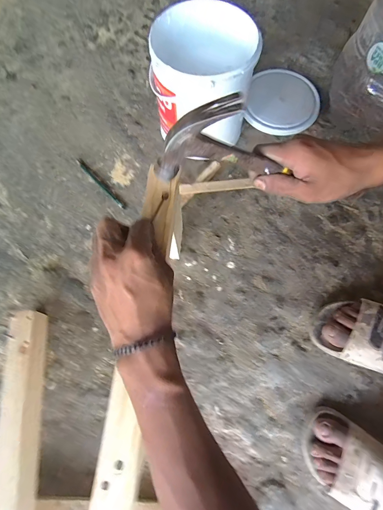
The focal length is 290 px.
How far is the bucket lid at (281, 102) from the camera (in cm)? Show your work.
Opposite edges: (245, 102), (320, 102)
True size across the view ≈ 16.4 cm
Size in pixels = 320 − 245 = 75 px
Depth = focal length × true size / size in pixels = 290 × 16.4 / 75 = 63.4 cm
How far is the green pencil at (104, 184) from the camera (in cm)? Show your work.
Opposite edges: (77, 159), (126, 208)
True size across the view ≈ 14.1 cm
Size in pixels = √((126 − 77)² + (208 − 159)²) = 69 px
Depth = focal length × true size / size in pixels = 290 × 14.1 / 69 = 59.3 cm
